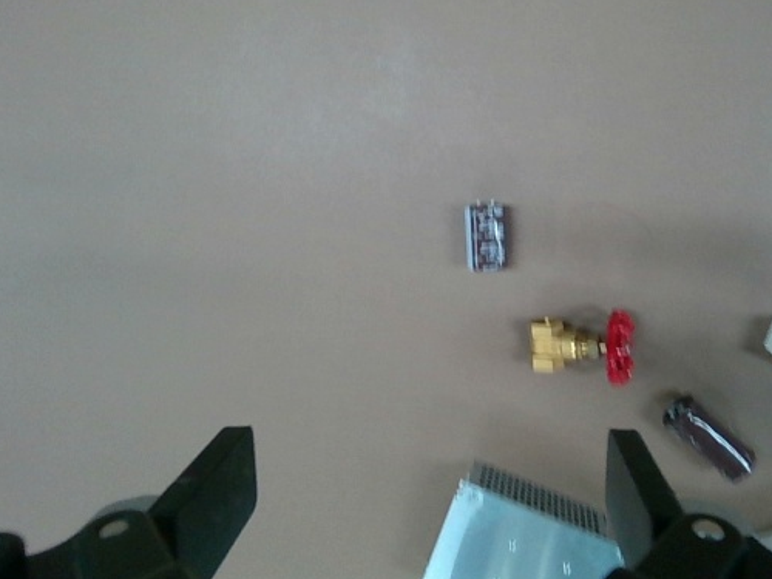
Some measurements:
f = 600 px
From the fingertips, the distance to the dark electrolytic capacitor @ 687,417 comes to 32 cm.
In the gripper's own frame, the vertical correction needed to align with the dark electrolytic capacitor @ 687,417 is 9 cm down.
